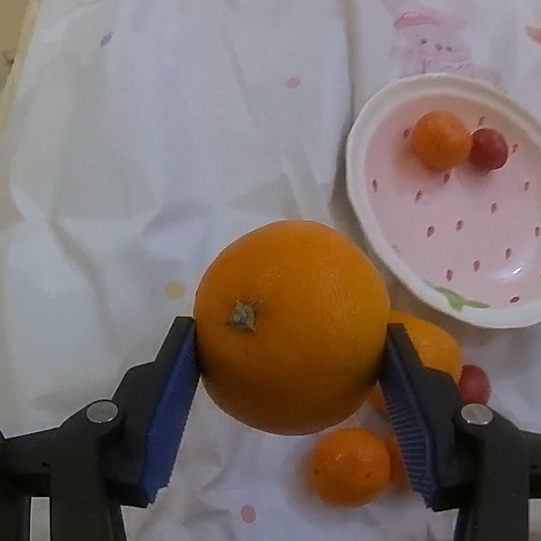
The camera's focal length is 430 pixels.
Considering only the large orange at pixel (291,311) and the smaller tangerine at pixel (348,462), is the smaller tangerine at pixel (348,462) in the foreground or the background? -> The background
Once the photo is flipped left to right, which side of the frame holds the strawberry-pattern plate at pixel (492,248), left or right? -> Left
